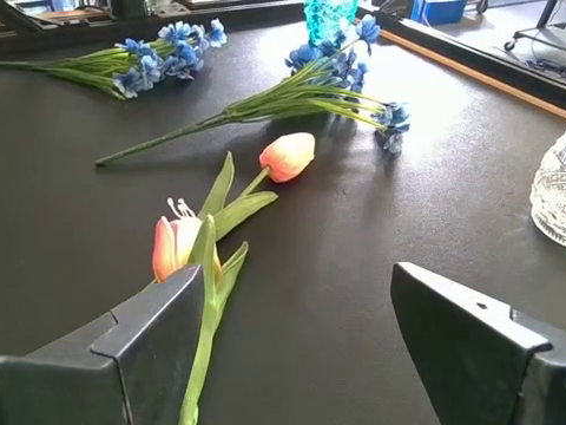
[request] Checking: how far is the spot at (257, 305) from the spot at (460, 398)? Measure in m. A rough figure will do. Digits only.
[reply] 0.16
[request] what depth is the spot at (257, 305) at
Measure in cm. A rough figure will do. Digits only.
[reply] 23
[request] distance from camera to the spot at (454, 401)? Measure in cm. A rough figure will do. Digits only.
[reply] 8
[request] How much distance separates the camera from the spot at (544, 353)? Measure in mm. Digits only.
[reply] 61
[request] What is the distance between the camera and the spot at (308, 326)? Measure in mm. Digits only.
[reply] 220
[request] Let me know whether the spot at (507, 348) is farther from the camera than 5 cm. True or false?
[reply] True
